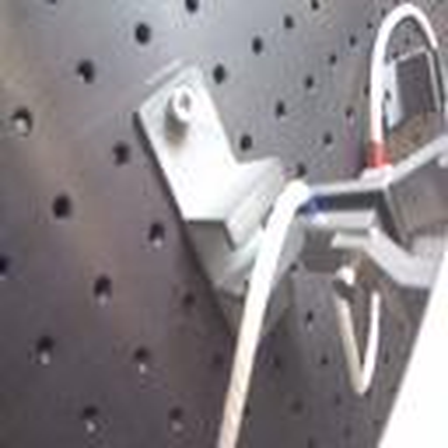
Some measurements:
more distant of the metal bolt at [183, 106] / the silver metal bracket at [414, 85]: silver metal bracket
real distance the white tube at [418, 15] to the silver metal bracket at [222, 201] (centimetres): 23.8
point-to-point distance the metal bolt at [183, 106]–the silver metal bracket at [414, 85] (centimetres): 17.2
